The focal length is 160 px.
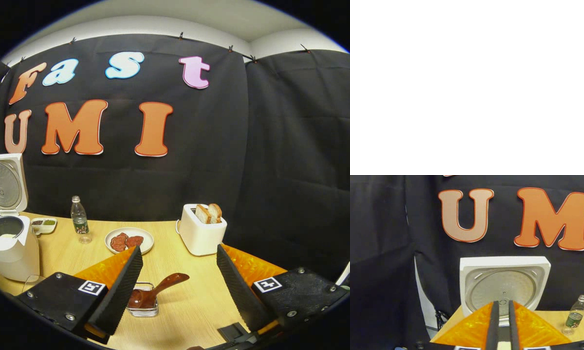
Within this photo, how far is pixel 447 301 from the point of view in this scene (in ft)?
3.73

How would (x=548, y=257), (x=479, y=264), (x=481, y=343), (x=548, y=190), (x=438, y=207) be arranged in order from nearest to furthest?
(x=481, y=343) < (x=479, y=264) < (x=548, y=190) < (x=548, y=257) < (x=438, y=207)

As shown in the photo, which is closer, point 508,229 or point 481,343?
point 481,343

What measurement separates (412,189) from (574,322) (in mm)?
1178

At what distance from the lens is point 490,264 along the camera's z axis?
1.181ft

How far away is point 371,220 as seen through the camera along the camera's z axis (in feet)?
2.12

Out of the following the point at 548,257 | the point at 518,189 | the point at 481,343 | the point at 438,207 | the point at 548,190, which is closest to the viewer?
the point at 481,343

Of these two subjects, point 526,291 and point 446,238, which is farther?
point 446,238

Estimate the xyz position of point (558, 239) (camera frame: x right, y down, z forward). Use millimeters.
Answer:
(420, -110, 624)

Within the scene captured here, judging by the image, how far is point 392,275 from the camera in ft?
2.68

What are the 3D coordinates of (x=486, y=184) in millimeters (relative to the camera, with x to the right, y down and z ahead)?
(82, -434, 667)

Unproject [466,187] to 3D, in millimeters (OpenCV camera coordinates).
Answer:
(-20, -433, 721)

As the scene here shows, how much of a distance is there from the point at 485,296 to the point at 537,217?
1.554 ft

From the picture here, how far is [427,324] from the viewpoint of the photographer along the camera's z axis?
4.014 ft

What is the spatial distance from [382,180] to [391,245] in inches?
16.37

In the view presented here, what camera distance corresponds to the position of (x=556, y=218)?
23.10 inches

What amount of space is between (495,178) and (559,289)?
0.73 meters

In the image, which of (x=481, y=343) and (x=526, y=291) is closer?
(x=481, y=343)

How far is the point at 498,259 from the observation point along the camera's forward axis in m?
0.37

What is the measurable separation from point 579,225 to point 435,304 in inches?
42.90

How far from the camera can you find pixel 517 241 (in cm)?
70.2

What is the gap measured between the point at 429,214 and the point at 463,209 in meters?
0.25

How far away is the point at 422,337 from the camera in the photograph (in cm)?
109.4
